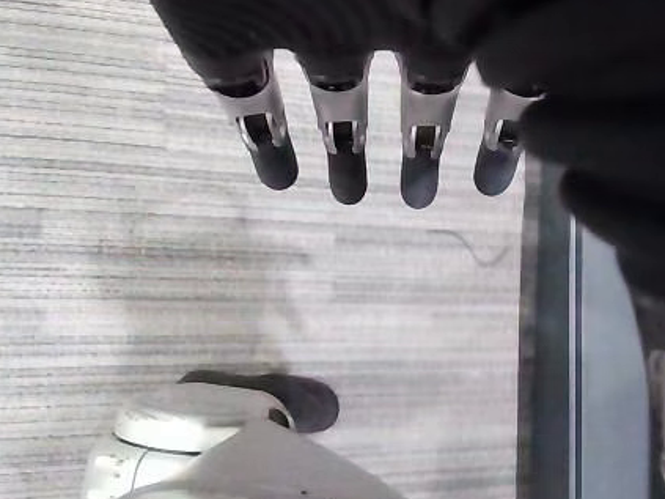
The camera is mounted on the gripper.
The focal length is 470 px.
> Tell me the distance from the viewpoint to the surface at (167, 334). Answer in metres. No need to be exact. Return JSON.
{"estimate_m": 0.57}
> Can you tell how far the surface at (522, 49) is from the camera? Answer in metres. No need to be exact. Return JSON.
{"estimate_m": 0.06}
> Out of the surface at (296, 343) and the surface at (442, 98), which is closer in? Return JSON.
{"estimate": "surface at (442, 98)"}
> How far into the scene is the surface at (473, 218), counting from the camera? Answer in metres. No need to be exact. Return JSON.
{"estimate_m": 0.63}
